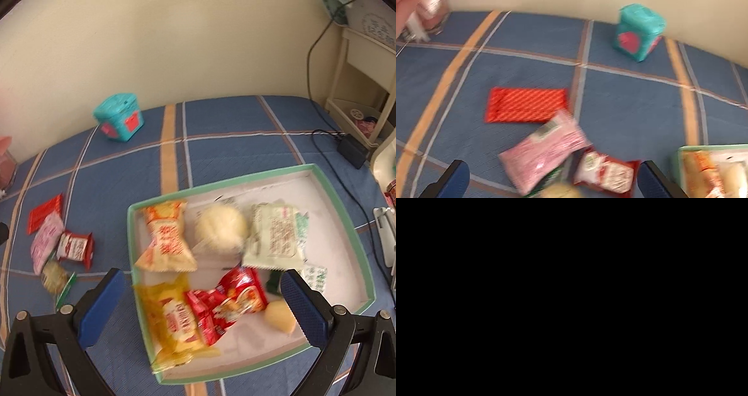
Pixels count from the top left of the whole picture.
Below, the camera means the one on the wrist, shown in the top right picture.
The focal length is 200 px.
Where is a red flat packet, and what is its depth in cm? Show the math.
Pixel: (527, 104)
Edge pixels: (486, 104), (568, 105)
Size in pixels = sqrt((568 - 486)**2 + (105 - 104)**2) = 82 px
Real size ~ 12.3 cm
Distance from the camera = focal length * real size / size in pixels = 200 * 12.3 / 82 = 30.0 cm
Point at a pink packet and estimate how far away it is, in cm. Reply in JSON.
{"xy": [544, 155], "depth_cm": 22.2}
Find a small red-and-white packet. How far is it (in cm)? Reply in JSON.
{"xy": [606, 173], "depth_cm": 22.1}
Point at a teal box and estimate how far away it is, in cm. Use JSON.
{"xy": [639, 31], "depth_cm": 31.1}
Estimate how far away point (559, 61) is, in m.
0.346
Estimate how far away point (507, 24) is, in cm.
41.4
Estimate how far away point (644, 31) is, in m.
0.304
